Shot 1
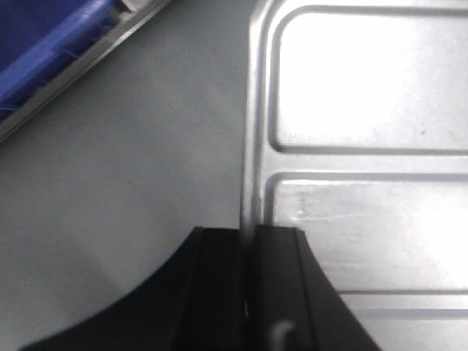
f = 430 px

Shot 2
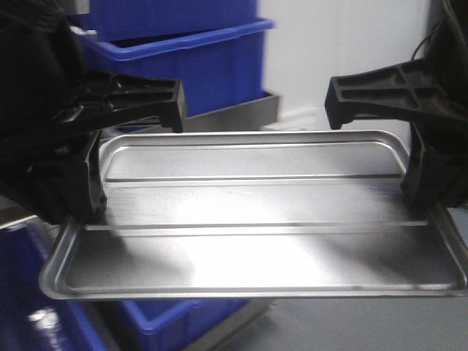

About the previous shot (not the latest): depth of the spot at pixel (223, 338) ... 76 mm.
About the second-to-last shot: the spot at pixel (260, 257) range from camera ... 99 mm.
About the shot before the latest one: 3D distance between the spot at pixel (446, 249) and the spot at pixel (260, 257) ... 88 mm.
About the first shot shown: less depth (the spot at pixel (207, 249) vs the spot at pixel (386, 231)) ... The spot at pixel (207, 249).
